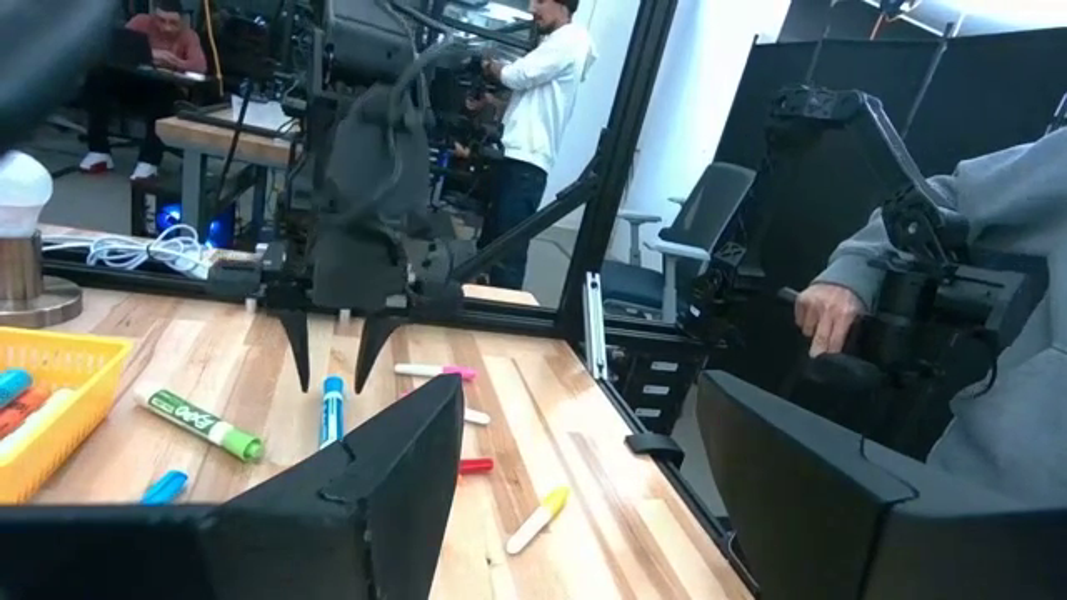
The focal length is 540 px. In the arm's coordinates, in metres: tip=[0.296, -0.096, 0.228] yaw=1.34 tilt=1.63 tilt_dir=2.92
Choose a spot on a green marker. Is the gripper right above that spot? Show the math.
Green marker: at (164, 402)
Spot straight below the gripper: below the picture
Gap right in the picture ≈ -0.271 m
Gap up in the picture ≈ 0.284 m
Picture right, in the arm's axes = (cos(yaw), sin(yaw)) = (cos(1.34), sin(1.34)) = (0.229, 0.973)
Picture up, in the arm's axes = (-sin(yaw), cos(yaw)) = (-0.973, 0.229)
Move = gap right × picture right + gap up × picture up = -0.271 × (0.229, 0.973) + 0.284 × (-0.973, 0.229) = (-0.338, -0.199) m
New position = tip + move = (0.296, -0.096) + (-0.338, -0.199) = (-0.042, -0.295) m
Distance to move = √((-0.338)² + (-0.199)²) = 0.392 m
Lined up (within 0.02 m)? 0.392 ≥ 0.02, so no
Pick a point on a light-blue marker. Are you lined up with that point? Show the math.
Light-blue marker: at (330, 394)
Spot straight below the gripper: below the picture
Gap right in the picture ≈ -0.161 m
Gap up in the picture ≈ 0.347 m
Picture right, in the arm's axes = (cos(yaw), sin(yaw)) = (cos(1.34), sin(1.34)) = (0.229, 0.973)
Picture up, in the arm's axes = (-sin(yaw), cos(yaw)) = (-0.973, 0.229)
Move = gap right × picture right + gap up × picture up = -0.161 × (0.229, 0.973) + 0.347 × (-0.973, 0.229) = (-0.374, -0.077) m
New position = tip + move = (0.296, -0.096) + (-0.374, -0.077) = (-0.078, -0.173) m
Distance to move = √((-0.374)² + (-0.077)²) = 0.382 m
Lined up (within 0.02 m)? 0.382 ≥ 0.02, so no
